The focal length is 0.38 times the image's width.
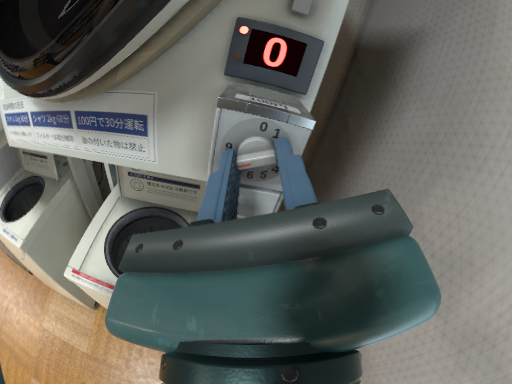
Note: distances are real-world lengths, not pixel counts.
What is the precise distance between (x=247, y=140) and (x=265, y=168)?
2.7cm

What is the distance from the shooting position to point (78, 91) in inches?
5.35

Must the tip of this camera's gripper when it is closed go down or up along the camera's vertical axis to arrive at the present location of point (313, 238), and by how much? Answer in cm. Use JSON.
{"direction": "down", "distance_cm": 4.3}

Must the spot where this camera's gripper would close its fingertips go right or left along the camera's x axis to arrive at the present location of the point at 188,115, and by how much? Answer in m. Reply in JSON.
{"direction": "left", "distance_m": 0.070}

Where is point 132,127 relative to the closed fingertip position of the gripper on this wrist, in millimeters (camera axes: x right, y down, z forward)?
(-142, -45, 37)

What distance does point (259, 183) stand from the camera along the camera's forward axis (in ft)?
0.56

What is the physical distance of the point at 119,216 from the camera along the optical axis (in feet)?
1.99

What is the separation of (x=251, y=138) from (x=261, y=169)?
0.03 metres

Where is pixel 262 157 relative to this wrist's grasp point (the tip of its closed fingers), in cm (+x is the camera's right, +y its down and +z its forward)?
(0.4, 0.5, -1.4)

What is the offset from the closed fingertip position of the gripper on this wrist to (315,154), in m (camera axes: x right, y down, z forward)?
(0.314, -0.170, 0.850)

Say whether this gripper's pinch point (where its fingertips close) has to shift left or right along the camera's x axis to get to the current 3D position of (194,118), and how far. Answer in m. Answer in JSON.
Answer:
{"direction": "left", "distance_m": 0.064}

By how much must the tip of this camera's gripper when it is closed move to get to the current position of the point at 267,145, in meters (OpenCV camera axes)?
(0.008, -0.004, -0.011)

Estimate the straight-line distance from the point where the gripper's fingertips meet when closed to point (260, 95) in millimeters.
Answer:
52

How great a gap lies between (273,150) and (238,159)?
26mm

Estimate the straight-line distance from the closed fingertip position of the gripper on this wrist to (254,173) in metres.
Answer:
0.02

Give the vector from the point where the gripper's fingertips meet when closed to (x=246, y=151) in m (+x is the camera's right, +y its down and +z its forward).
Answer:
(-0.008, -0.001, -0.008)

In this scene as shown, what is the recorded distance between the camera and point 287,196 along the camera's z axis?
0.300ft

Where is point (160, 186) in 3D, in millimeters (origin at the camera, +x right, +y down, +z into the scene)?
(-340, -20, 646)

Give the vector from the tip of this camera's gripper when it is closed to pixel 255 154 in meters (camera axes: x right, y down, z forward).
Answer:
(-0.001, 0.002, -0.010)

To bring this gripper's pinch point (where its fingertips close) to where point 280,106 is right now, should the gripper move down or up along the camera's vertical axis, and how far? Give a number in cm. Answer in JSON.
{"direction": "up", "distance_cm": 3.5}
